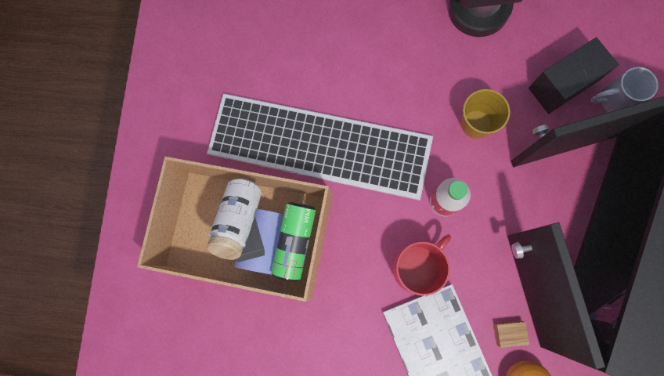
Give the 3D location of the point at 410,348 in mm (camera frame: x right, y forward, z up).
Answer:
(144, 924, -295)

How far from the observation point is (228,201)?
2.778 ft

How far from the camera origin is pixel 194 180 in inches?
39.97

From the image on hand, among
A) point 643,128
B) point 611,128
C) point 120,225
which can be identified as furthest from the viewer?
point 120,225

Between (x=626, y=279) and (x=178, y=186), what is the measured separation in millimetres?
857

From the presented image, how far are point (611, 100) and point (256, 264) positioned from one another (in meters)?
0.735

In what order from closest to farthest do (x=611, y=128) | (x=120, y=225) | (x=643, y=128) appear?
(x=611, y=128), (x=643, y=128), (x=120, y=225)

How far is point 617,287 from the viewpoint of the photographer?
926mm

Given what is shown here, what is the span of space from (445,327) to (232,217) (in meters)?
0.438

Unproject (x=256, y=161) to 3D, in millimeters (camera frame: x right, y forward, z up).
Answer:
(-150, 1003, 52)

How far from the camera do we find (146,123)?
1.045 m

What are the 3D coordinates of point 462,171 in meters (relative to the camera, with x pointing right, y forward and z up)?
(0.256, 0.991, 0.033)

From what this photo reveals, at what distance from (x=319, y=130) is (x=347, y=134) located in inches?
2.17

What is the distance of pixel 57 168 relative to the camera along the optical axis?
182.7 centimetres

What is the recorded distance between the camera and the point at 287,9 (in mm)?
1070

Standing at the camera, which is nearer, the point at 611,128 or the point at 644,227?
the point at 611,128

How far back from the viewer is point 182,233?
99.8 centimetres

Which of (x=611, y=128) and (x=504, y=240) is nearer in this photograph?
(x=611, y=128)

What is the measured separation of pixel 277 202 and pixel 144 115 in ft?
1.108

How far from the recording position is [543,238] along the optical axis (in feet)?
2.564

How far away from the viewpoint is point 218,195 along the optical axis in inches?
39.65

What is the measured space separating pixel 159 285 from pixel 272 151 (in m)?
0.342
